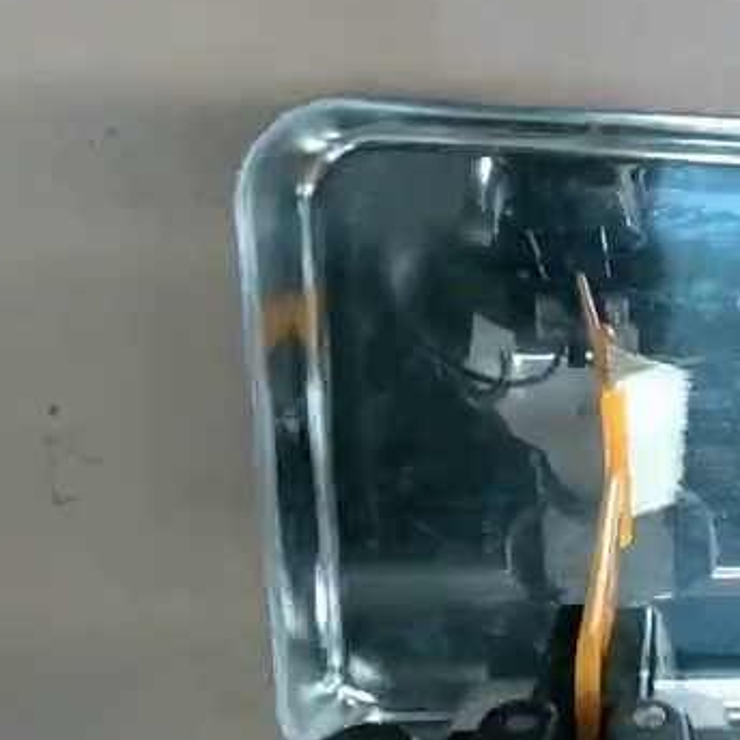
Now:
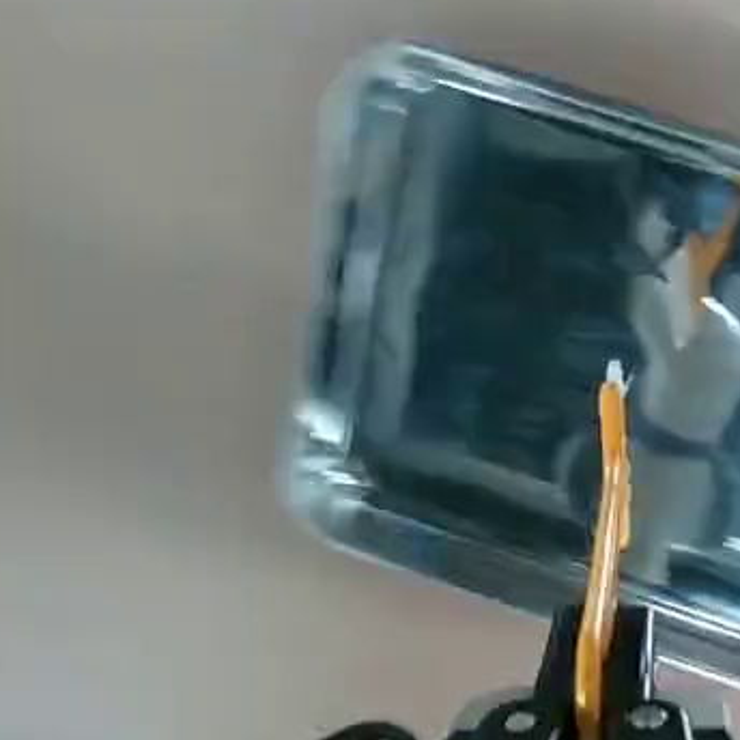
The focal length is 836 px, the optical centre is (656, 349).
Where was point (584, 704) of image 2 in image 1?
on the gripper
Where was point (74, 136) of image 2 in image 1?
out of view
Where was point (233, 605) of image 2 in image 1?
out of view
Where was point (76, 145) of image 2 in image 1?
out of view
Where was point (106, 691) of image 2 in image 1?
out of view
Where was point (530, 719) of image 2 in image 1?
on the gripper
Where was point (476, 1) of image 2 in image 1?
[337, 25]
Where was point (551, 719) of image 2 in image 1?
on the gripper
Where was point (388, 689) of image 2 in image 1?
out of view
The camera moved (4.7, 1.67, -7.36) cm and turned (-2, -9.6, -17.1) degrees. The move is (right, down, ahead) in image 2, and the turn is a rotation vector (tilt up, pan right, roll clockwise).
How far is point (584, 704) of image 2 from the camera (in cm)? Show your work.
In image 1: it moves with the camera, so can't triangulate
Depth by eye ≈ 11.7 cm
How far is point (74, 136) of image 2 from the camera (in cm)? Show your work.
In image 1: out of view, so can't triangulate
Depth by eye ≈ 33.8 cm
